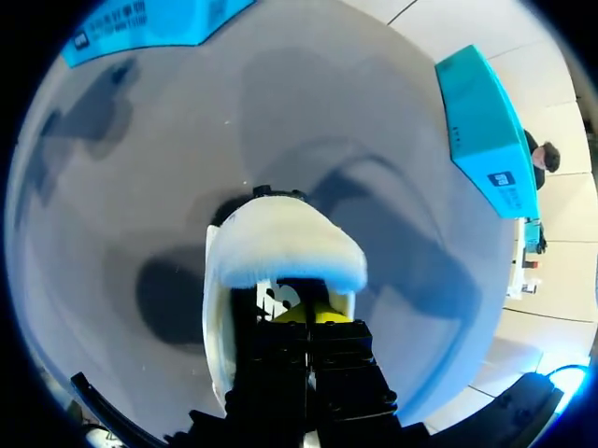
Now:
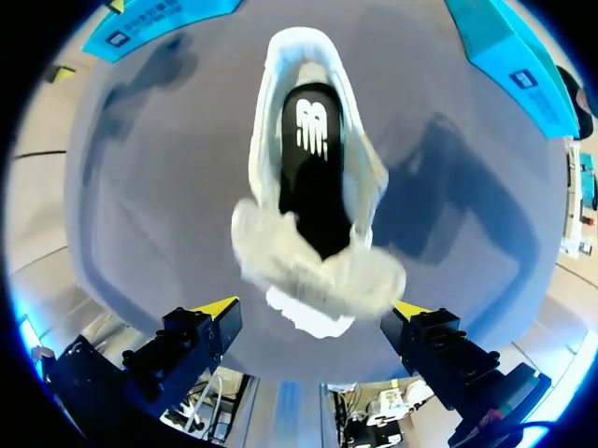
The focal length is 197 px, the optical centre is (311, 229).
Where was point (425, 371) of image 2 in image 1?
on the gripper
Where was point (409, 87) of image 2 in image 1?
[391, 213]
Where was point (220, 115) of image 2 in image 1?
[145, 234]
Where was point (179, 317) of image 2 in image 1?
on the gripper
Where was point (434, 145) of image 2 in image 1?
[403, 282]
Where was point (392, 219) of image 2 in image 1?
hidden
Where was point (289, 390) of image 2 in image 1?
out of view
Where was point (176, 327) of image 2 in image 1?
on the gripper
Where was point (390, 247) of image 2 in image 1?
hidden
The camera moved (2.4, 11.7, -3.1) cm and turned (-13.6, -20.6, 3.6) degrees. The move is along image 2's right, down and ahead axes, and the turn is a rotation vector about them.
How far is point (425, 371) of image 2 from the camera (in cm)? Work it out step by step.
In image 1: it moves with the camera, so can't triangulate
Depth ≈ 5.1 cm
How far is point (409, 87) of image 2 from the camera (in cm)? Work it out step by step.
In image 1: (391, 213)
Lens distortion: too large to triangulate
Depth ≈ 18.3 cm
